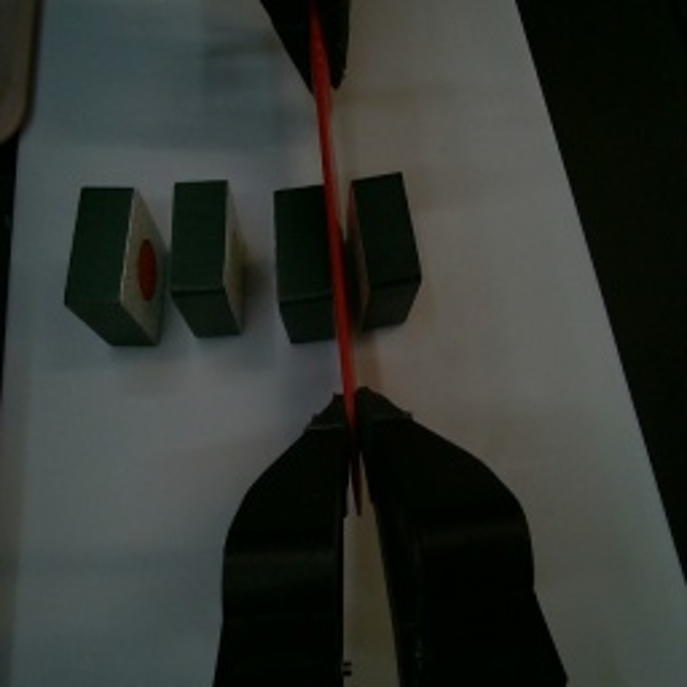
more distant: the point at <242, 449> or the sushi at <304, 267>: The point at <242, 449>
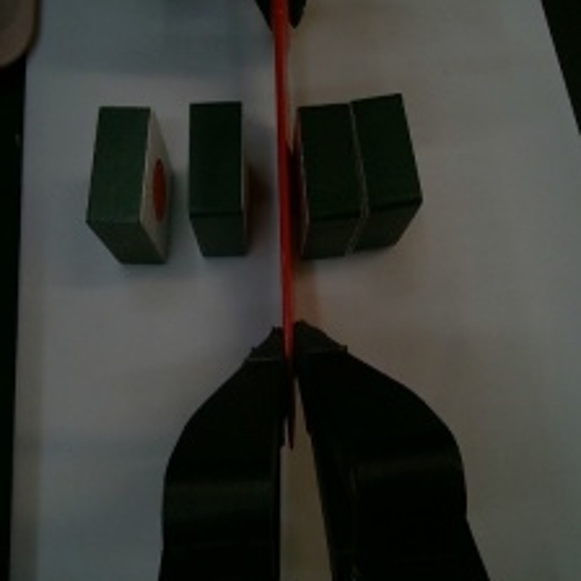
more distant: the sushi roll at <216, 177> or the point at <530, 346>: The point at <530, 346>
